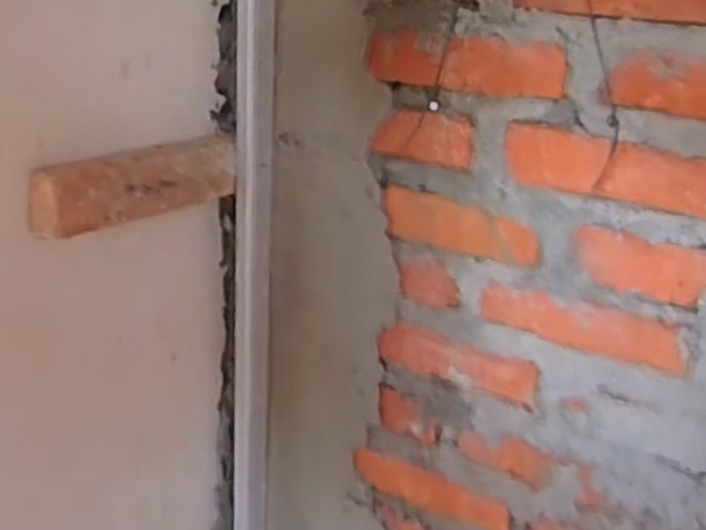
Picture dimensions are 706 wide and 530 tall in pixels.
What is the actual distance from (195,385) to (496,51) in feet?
1.674

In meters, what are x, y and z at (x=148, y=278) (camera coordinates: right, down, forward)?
(-0.212, 0.013, 0.838)

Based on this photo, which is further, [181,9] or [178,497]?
[178,497]

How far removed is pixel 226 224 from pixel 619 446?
48.6 cm

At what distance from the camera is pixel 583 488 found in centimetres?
76.4

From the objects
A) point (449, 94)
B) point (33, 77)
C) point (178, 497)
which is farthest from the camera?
point (178, 497)

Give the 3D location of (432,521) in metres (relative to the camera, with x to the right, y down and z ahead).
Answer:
(0.086, 0.278, 0.880)

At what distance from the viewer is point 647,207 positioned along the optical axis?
2.191 feet

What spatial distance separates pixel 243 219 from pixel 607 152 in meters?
0.396

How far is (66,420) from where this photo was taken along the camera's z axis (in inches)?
31.15

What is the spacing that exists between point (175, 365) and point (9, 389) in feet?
0.662

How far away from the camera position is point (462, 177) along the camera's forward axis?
2.529ft

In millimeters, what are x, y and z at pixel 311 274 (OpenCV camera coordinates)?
(-45, 10, 890)

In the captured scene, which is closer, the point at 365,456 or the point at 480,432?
the point at 480,432

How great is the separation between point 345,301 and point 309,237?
8.1 cm

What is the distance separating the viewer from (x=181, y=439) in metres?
0.939

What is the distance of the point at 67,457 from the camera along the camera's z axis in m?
0.803

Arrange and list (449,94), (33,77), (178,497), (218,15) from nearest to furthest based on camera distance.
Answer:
(33,77)
(449,94)
(218,15)
(178,497)

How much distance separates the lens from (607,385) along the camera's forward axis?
2.390 ft

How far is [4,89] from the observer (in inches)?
26.33

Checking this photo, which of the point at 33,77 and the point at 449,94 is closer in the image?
the point at 33,77

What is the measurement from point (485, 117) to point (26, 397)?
1.631ft

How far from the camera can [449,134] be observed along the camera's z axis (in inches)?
29.92
